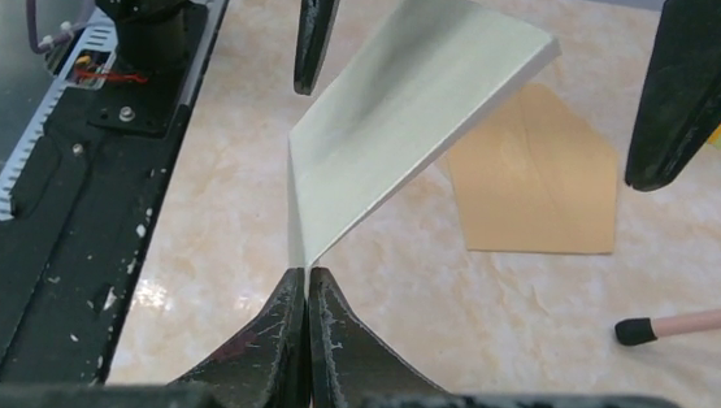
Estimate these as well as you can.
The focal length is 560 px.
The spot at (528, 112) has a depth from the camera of 59.0 centimeters.
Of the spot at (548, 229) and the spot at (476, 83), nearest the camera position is the spot at (476, 83).
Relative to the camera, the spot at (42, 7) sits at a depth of 57.2 centimeters.
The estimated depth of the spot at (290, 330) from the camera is 10.0 centimeters.
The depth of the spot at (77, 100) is 49.5 centimeters.
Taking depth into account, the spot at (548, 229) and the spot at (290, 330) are 43.5 centimeters apart.
